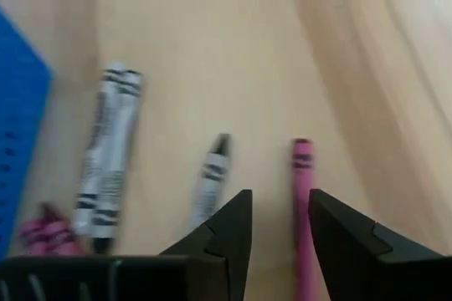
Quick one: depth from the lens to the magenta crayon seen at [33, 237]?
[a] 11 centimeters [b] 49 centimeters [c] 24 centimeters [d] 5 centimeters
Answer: [a] 11 centimeters
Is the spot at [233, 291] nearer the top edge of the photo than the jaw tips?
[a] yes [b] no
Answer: [b] no
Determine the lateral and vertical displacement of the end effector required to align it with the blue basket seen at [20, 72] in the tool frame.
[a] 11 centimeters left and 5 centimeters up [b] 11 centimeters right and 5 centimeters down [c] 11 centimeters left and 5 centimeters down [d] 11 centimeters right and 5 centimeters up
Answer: [a] 11 centimeters left and 5 centimeters up
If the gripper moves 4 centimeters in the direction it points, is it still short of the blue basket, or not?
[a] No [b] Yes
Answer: [a] No
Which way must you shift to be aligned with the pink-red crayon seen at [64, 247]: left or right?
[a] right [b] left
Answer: [b] left
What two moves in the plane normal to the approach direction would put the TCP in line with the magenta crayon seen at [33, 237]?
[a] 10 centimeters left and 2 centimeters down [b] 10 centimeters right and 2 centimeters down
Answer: [a] 10 centimeters left and 2 centimeters down
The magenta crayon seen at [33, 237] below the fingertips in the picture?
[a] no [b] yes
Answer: [b] yes
